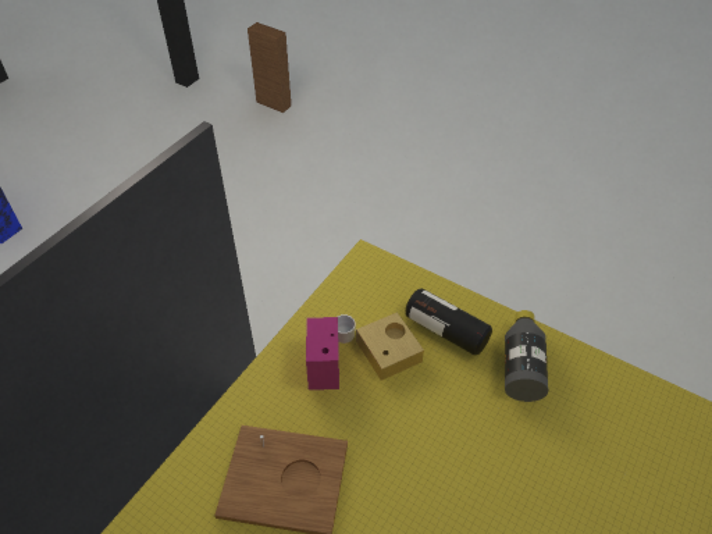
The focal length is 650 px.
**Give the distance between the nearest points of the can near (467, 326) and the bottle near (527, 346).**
approximately 2cm

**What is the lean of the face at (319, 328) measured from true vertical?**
approximately 90°

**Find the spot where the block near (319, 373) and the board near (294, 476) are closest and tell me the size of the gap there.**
approximately 8cm

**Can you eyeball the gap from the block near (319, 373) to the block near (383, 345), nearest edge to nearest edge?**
approximately 3cm

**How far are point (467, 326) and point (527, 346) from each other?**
approximately 9cm

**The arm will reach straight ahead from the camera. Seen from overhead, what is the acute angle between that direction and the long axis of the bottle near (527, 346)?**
approximately 8°

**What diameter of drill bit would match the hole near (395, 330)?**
approximately 3cm

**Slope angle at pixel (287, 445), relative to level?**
approximately 0°

